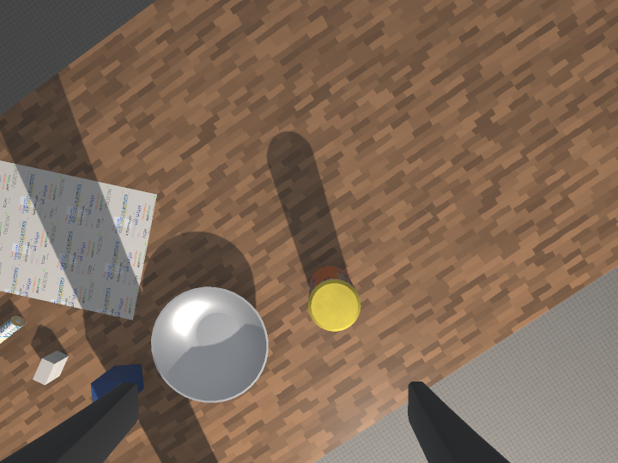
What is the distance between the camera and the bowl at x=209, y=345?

around 534 mm

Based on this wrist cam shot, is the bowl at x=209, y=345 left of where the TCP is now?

yes

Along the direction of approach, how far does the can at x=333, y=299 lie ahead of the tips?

around 275 mm

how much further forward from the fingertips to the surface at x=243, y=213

around 401 mm

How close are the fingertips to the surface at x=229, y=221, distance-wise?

around 421 mm

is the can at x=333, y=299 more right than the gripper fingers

yes

